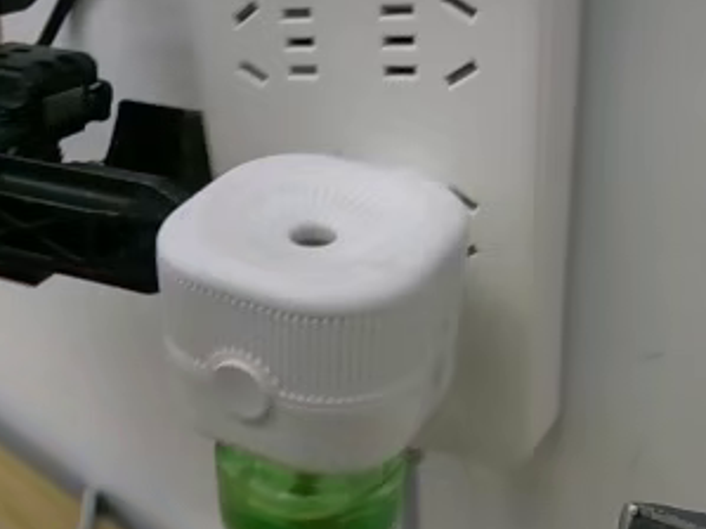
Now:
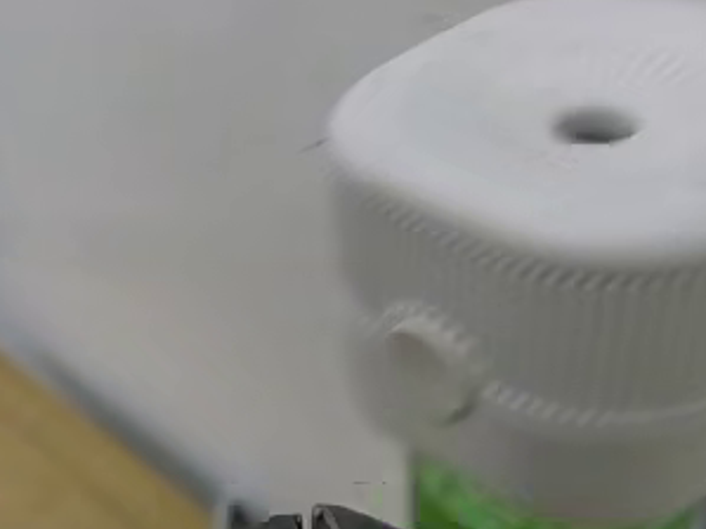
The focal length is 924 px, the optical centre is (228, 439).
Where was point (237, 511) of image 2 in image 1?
[100, 500]
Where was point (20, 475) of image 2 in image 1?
out of view
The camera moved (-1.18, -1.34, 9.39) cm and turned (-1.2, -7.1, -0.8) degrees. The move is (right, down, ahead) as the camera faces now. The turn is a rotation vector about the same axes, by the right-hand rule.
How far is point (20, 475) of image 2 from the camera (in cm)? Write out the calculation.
In image 1: out of view, so can't triangulate
Estimated depth ≈ 53.2 cm
